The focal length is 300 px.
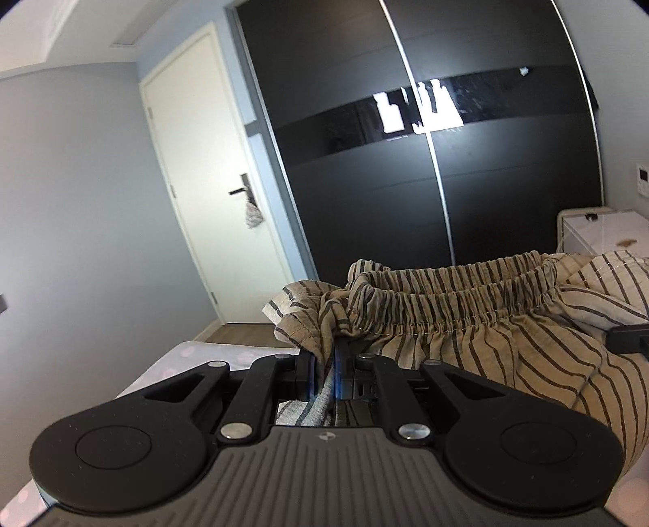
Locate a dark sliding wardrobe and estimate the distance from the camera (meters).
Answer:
[426, 162], 1.373 meters

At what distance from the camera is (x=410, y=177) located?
1.434m

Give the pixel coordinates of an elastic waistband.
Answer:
(467, 308)

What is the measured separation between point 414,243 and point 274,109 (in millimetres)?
1078

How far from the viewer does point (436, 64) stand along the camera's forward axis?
1105 mm

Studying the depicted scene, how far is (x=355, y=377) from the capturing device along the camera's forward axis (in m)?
0.096

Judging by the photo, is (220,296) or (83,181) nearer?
(83,181)

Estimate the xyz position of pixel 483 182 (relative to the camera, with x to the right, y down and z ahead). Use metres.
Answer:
(0.769, -0.438, 1.291)

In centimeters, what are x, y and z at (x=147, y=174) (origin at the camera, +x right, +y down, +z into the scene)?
(-128.9, -69.6, 180.8)

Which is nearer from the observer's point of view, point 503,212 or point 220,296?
point 503,212

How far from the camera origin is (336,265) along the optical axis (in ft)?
5.942

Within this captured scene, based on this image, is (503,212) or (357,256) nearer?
(503,212)

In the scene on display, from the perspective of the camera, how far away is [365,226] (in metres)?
1.640

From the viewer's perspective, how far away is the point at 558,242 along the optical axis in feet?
3.470

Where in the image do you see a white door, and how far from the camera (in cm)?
(211, 195), 186.1 cm

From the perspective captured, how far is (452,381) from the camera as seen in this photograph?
8.4 centimetres

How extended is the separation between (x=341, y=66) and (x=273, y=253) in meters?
1.190

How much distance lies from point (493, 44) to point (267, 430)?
1.606 m

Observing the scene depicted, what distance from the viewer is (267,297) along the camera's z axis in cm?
206.9

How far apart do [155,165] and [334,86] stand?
141.6 cm

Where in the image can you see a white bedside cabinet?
(596, 231)
